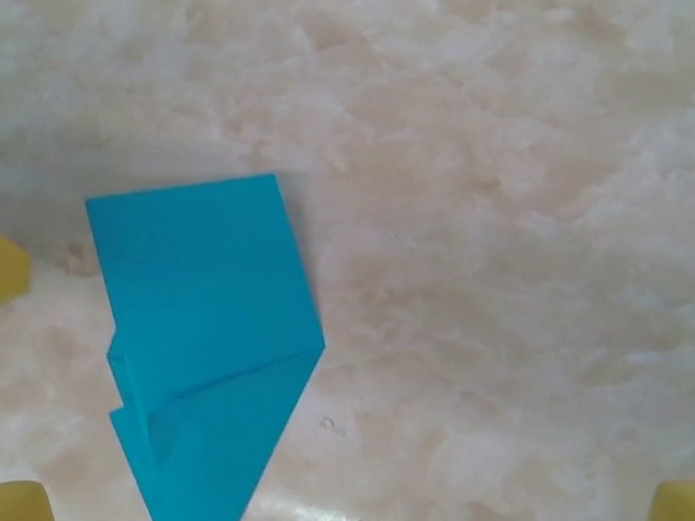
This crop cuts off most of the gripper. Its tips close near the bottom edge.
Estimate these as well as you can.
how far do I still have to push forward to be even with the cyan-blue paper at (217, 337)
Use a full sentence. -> Projected onto the approach axis, the distance from the fingertips to the cyan-blue paper at (217, 337) comes to 0.196 metres.
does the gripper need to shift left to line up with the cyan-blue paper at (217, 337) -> yes
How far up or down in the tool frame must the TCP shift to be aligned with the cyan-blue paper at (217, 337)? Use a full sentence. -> The up/down move of the end effector in its own frame that lines it up with the cyan-blue paper at (217, 337) is 0.086 metres down.
